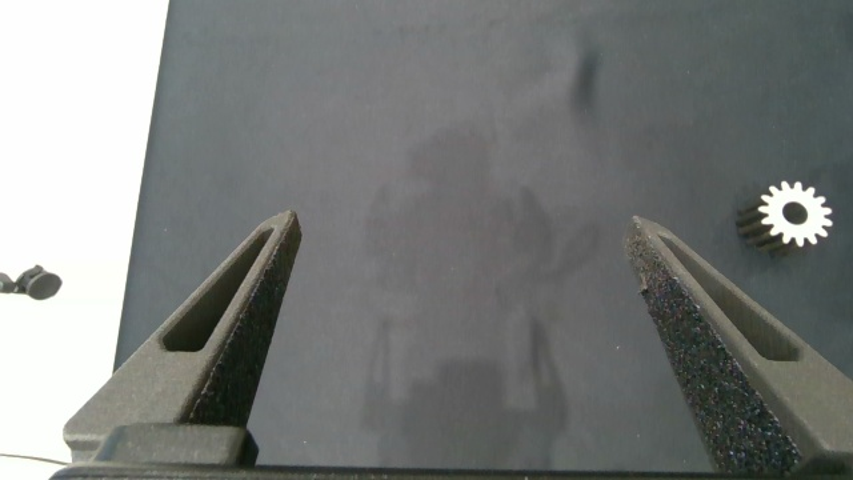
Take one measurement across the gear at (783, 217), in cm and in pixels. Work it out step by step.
Physical size ≈ 3.6 cm
Edge pixels: (765, 195), (804, 242)
Size in pixels = √((804 − 765)² + (242 − 195)²) = 61 px
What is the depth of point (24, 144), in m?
0.362
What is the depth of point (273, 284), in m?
0.104
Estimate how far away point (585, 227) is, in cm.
30.7
